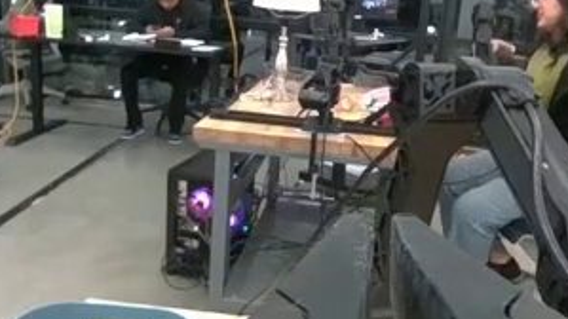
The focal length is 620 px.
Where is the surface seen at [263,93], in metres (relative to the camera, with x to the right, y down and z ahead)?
(-0.079, -0.265, 2.478)

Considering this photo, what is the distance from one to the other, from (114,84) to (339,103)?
3.504 m

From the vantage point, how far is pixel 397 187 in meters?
0.575

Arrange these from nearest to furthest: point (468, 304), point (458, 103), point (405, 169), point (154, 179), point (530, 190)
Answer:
point (468, 304), point (530, 190), point (458, 103), point (405, 169), point (154, 179)

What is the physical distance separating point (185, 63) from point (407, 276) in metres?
4.560

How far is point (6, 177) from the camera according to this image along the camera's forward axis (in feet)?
12.663

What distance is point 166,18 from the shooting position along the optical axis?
4336 millimetres

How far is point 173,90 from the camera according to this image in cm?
461.6

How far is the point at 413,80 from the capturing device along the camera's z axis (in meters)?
0.523

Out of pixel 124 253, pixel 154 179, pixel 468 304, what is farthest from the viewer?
pixel 154 179

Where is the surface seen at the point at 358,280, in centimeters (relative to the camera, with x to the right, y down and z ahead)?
(1.0, 1.5, 7.9)

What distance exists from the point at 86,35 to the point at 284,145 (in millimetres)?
2743

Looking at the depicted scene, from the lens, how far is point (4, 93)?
204.08 inches

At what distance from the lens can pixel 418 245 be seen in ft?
0.295

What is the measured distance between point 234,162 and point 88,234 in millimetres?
1160

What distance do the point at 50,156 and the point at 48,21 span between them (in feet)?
2.976

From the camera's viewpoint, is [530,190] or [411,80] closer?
[530,190]

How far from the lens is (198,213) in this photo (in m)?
2.594

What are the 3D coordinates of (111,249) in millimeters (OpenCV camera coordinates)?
(-814, 425, 3003)

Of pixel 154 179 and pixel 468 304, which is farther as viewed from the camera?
pixel 154 179

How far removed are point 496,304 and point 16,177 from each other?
413.9 centimetres

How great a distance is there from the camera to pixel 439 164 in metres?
0.560

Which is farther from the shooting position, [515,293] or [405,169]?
[405,169]
